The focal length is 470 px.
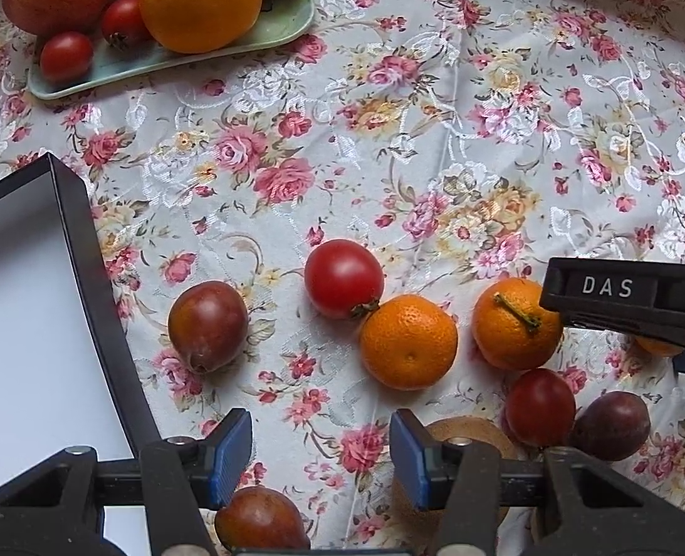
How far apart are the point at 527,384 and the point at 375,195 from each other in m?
0.113

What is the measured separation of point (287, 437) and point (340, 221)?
0.338ft

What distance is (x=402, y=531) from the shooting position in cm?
19.2

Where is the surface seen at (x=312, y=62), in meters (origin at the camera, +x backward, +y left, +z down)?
(-0.241, 0.016, -0.120)

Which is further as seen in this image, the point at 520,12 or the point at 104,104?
the point at 520,12

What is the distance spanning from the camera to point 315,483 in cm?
19.6

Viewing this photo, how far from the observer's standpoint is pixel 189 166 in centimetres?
22.6

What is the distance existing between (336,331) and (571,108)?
7.51 inches

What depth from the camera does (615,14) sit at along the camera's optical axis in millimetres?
268

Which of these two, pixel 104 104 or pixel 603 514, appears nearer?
pixel 603 514

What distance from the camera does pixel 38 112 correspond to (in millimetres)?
233

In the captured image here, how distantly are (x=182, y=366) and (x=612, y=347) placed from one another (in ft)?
0.708

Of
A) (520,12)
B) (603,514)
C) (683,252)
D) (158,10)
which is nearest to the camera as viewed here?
(603,514)

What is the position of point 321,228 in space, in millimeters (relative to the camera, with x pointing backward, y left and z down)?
(-221, 10, -24)

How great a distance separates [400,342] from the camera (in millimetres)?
181

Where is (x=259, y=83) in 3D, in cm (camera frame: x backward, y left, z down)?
(-23.7, 4.4, -10.7)

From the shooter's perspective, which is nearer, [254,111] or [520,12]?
[254,111]

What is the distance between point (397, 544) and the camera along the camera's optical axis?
0.189 metres

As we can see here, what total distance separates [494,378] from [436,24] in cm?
20.0

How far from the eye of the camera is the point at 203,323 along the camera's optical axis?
0.593ft

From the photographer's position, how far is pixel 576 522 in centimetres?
6.2

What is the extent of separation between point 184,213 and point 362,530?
17.3cm

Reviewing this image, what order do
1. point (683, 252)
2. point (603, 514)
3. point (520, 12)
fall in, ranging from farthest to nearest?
point (520, 12) > point (683, 252) > point (603, 514)
